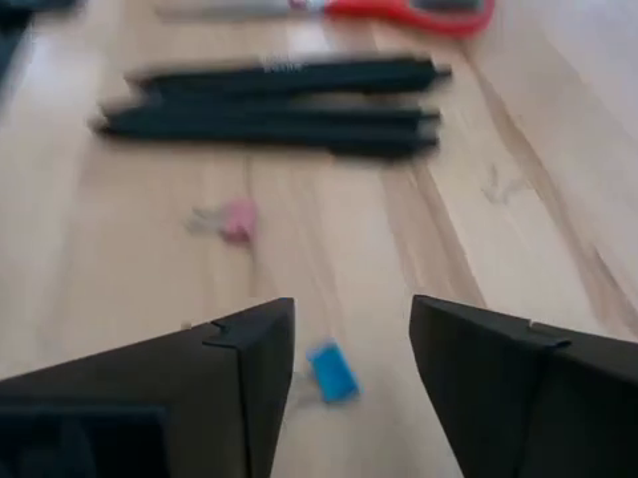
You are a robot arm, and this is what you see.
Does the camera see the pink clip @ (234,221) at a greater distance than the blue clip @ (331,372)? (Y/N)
Y.
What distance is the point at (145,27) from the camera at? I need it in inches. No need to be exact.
9 in.
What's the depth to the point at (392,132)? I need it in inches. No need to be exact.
7 in.
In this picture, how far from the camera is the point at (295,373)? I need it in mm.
126 mm.
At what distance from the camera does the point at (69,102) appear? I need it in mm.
197 mm.
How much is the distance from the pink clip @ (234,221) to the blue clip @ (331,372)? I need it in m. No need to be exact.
0.06 m.
